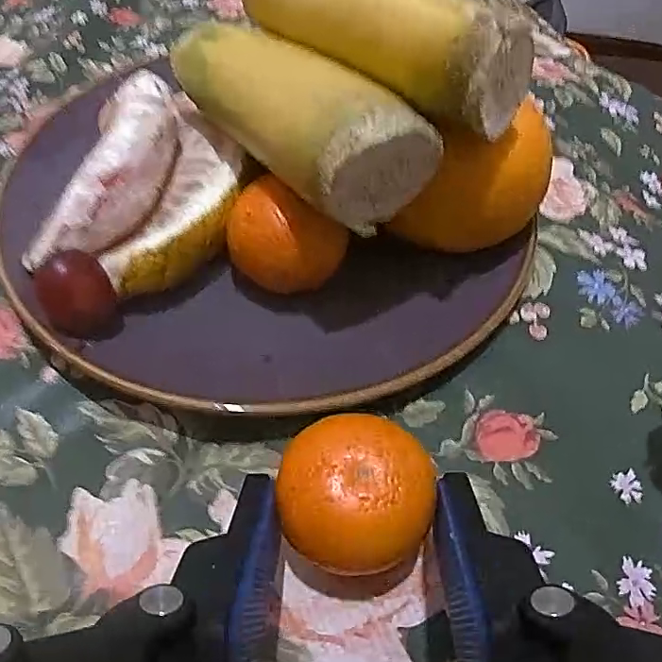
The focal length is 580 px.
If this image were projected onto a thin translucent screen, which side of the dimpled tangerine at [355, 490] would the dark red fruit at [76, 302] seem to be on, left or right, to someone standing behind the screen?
right
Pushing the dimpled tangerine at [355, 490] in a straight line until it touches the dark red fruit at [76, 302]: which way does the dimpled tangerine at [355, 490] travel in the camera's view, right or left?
left
